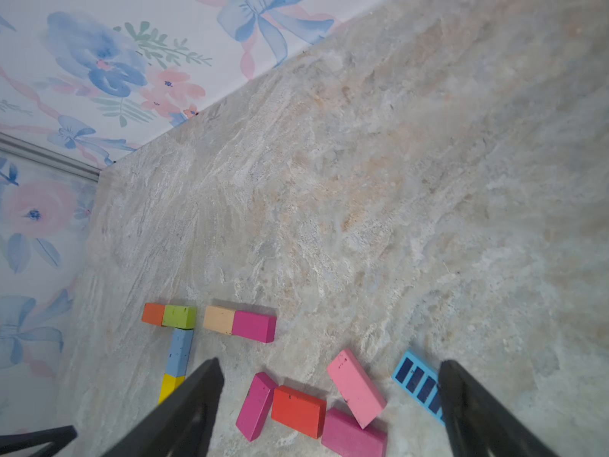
Prompt: For a two-finger grasp, how wide is the pink block at (x=357, y=387)? A rough figure will do.
Response: 3 cm.

Prompt: The red block at (x=299, y=409) vs the striped blue block at (x=415, y=381), which is nearer the lens?
Response: The striped blue block.

